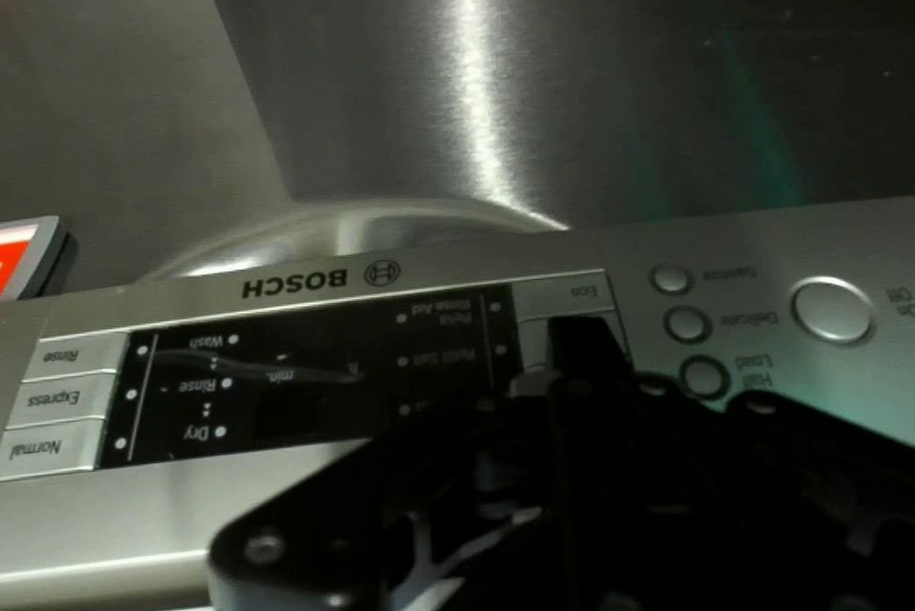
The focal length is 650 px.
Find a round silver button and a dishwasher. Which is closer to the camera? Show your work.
Round silver button: at (831, 310), depth ~ 18.6 cm
Dishwasher: at (380, 76), depth ~ 33.4 cm
Comparison: 18.6 < 33.4
Closer: round silver button
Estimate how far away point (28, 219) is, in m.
0.265
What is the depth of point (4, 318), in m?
0.214
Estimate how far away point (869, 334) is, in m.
0.181
